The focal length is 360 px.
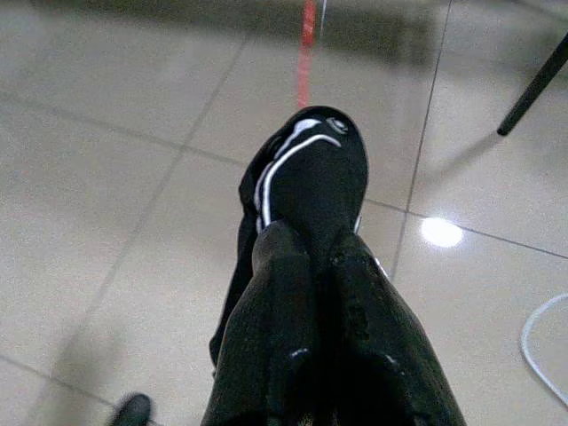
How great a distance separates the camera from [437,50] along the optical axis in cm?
96.6

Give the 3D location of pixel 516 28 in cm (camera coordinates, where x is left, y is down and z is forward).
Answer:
(-64.7, -50.6, 100.6)

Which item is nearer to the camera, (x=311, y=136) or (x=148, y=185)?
(x=311, y=136)

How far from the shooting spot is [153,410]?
0.607 m

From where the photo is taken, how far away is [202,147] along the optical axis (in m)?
0.838

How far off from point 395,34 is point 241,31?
0.430m

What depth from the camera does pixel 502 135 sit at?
2.749 ft

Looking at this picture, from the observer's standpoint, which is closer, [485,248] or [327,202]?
[327,202]

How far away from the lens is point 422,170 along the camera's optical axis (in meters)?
0.797

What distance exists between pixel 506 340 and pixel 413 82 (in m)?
0.624

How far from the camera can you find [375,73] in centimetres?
92.6

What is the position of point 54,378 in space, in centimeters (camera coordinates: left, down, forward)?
(40.7, 29.9, 63.2)

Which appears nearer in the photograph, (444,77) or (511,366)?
(511,366)

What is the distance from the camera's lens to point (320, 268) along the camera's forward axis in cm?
7.8

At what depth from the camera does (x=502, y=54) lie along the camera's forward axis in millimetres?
957

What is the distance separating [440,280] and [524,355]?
17.7 centimetres

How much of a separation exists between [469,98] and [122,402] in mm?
988

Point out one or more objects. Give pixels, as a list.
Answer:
- thin red hanger (308, 40)
